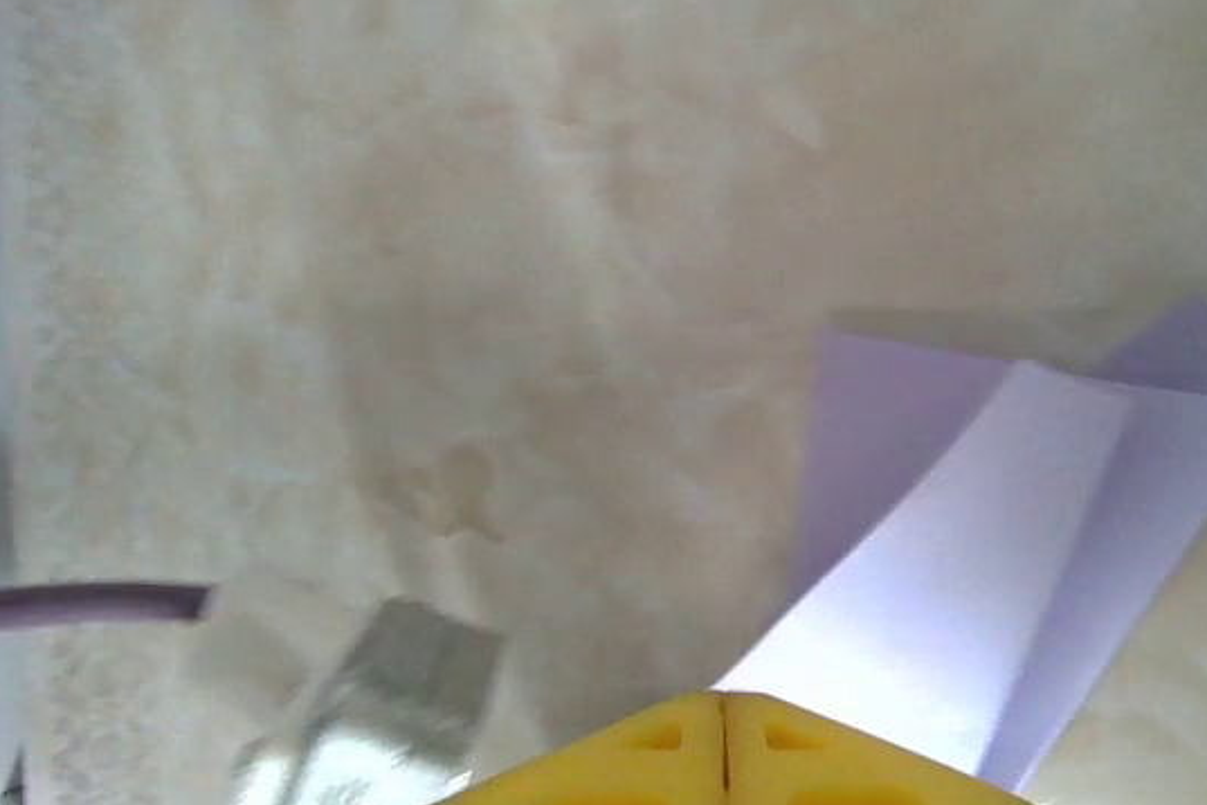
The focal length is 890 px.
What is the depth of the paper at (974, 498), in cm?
15.4
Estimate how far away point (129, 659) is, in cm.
44.4
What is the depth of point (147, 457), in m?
0.412
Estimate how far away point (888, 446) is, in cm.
16.2
